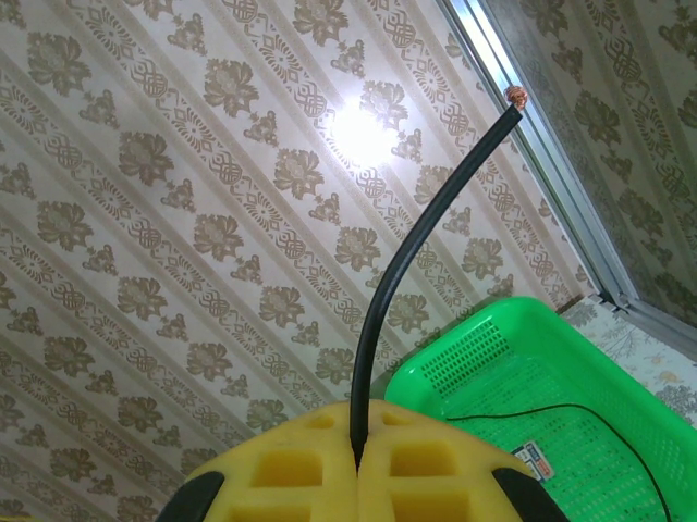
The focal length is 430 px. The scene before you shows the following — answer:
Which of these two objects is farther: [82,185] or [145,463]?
[145,463]

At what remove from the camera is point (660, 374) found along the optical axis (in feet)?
1.658

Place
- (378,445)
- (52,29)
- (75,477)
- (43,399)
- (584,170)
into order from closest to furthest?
(378,445), (52,29), (584,170), (43,399), (75,477)

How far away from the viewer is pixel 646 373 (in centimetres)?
51.6

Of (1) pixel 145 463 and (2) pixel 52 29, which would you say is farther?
(1) pixel 145 463

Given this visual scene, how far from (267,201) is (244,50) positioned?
0.614ft

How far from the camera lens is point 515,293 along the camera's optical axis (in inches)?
26.56

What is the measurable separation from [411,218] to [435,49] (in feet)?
0.728

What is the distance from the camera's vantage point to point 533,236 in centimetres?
64.7

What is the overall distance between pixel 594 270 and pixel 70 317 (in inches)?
30.62

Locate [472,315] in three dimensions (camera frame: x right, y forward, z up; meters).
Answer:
(0.192, 0.678, -0.088)

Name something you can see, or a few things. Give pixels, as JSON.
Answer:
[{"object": "thin black rubbery cable", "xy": [402, 256]}]

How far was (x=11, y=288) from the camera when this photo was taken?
1.847ft

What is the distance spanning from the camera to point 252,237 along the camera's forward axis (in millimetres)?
587

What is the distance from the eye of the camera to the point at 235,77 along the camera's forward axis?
0.520 metres

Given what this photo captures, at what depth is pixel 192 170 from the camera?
1.799 feet

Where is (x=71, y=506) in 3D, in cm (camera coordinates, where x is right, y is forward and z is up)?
(-45.7, 68.6, -40.1)

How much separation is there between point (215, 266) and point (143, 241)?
0.099 meters
